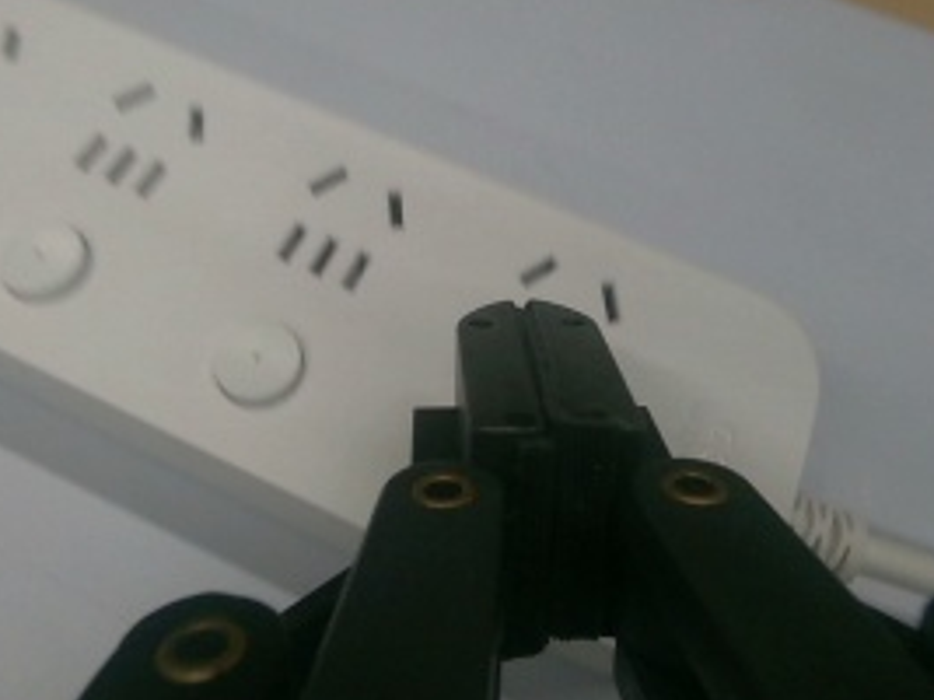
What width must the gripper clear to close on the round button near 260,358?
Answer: 0.5 in
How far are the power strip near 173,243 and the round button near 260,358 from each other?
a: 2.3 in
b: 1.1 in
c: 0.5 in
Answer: b
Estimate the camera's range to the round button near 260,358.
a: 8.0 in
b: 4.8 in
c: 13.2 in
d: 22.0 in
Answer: b
